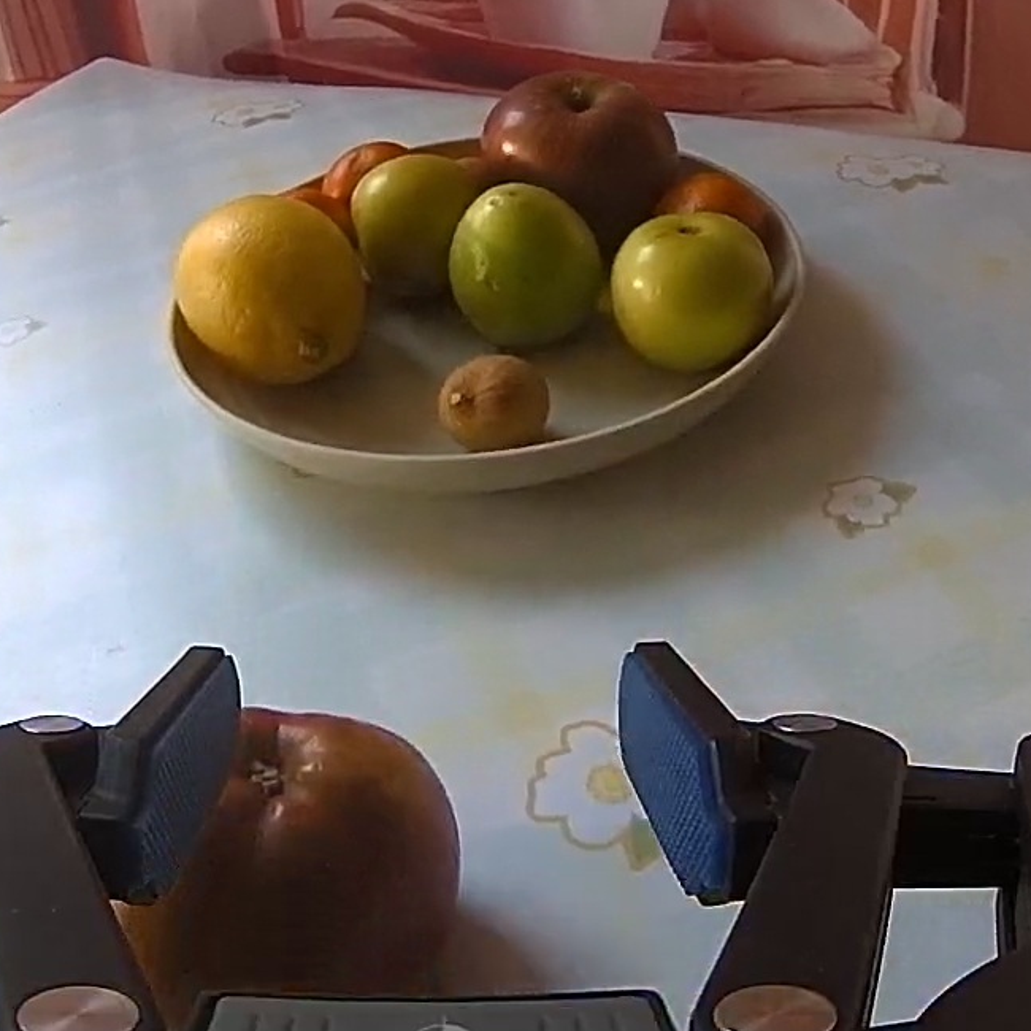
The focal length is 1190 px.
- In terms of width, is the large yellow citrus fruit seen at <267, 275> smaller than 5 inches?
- yes
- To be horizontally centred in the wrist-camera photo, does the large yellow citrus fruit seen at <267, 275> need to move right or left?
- right
